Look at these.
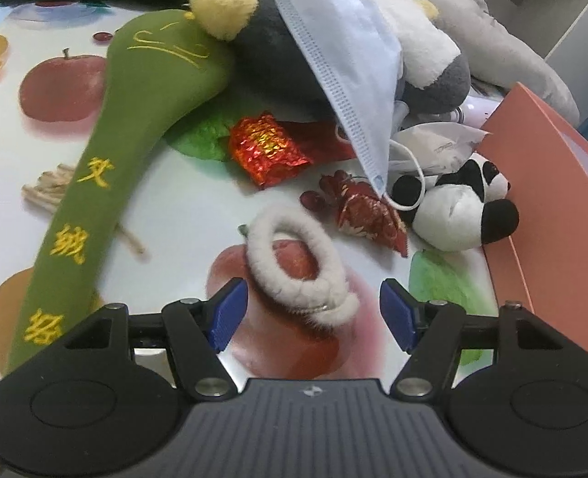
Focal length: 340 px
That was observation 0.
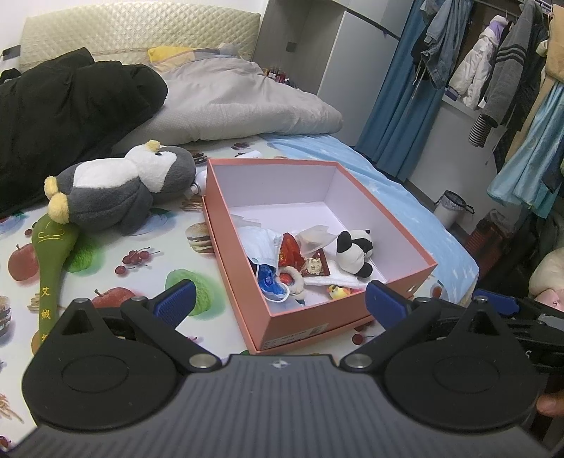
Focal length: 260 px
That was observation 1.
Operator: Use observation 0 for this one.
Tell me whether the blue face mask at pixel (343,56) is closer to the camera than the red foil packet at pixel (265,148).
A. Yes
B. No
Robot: A
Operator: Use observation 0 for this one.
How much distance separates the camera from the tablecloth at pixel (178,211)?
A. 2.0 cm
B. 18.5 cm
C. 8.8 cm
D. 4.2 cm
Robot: B
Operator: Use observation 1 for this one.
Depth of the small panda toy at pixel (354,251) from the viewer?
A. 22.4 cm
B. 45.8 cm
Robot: B
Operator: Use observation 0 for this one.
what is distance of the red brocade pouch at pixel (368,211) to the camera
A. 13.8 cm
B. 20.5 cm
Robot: B
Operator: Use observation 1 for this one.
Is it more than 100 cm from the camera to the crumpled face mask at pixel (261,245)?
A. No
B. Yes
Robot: A
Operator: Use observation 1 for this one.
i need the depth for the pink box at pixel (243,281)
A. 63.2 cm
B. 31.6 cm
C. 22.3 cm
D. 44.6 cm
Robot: B
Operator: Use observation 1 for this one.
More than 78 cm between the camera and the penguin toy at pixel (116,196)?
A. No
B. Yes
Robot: A
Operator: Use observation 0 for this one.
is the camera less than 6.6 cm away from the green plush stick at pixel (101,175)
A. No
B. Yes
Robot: A
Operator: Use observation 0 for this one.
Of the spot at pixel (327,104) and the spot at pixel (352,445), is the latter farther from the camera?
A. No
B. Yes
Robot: A
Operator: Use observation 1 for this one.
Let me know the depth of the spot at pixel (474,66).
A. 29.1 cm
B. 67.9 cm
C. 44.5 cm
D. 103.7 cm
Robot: D
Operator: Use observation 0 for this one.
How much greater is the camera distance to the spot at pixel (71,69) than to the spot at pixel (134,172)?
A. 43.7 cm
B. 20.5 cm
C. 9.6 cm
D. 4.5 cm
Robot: D
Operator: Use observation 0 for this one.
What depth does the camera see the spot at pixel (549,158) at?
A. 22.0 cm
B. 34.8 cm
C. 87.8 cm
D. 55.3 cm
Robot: A
